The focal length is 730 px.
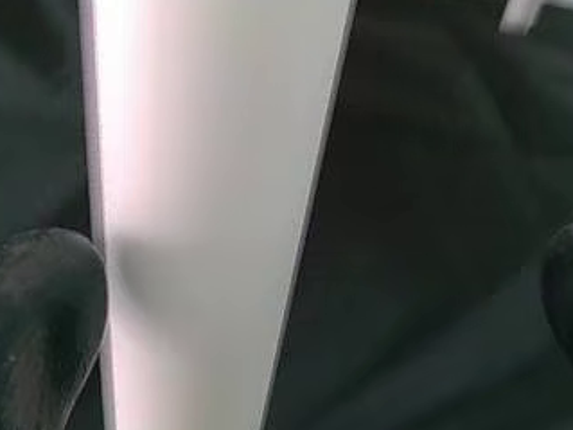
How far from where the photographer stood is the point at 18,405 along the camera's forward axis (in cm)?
6.8

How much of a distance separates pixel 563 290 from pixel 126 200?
5.8 centimetres

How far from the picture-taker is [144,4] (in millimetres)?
79

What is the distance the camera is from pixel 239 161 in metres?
0.09

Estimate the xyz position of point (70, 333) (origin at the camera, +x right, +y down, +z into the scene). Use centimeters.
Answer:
(-2.5, 1.4, 8.5)

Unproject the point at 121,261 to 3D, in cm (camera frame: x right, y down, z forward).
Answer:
(-2.2, 0.6, 9.9)

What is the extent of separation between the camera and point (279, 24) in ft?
0.27

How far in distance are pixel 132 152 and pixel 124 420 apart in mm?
50

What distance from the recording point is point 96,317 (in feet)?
0.31

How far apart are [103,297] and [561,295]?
61 mm

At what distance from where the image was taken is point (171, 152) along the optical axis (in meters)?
0.09

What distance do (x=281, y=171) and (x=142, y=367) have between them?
3.8cm

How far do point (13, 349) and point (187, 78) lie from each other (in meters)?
0.04

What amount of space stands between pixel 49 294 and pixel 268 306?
0.04m

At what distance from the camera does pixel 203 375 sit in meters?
0.11

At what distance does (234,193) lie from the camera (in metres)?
0.09

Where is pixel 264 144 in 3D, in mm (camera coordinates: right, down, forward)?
(-3, -9, 91)

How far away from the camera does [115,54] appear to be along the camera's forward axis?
3.29 inches
